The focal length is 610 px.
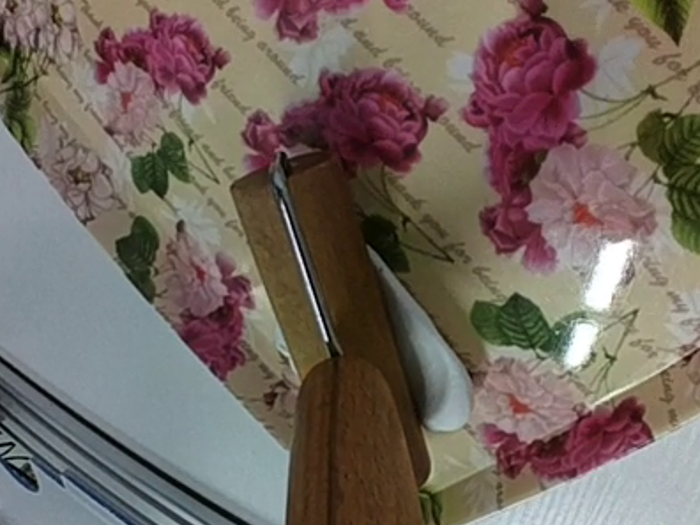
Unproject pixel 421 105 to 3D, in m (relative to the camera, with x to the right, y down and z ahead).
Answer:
(0.018, -0.041, 0.153)

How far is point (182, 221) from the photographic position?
218 mm

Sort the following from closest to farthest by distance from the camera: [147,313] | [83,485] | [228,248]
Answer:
[228,248]
[147,313]
[83,485]

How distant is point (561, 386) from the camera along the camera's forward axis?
168 mm

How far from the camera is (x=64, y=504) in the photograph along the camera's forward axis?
1.446 ft

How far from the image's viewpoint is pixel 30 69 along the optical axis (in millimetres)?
230

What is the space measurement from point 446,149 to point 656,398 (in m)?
0.088

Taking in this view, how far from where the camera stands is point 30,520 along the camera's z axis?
547 millimetres

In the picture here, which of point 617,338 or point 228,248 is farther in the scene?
point 228,248

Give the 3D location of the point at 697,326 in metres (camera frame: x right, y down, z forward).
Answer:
(0.089, 0.015, 0.139)

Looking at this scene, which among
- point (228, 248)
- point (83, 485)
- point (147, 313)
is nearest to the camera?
point (228, 248)

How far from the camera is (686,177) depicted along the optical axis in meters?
0.126

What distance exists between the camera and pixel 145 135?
0.209 m

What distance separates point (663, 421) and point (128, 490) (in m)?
0.312

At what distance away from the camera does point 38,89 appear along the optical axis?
23.2 cm

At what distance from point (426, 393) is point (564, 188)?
2.74 inches

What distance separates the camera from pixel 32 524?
551mm

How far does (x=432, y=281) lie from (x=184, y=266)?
10.1 cm

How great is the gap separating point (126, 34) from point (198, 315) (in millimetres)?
109

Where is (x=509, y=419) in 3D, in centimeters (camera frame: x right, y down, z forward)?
(5.0, 4.9, 18.2)

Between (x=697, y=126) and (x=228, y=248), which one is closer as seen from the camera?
(x=697, y=126)

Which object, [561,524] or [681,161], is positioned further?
[561,524]

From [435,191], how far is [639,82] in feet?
0.200
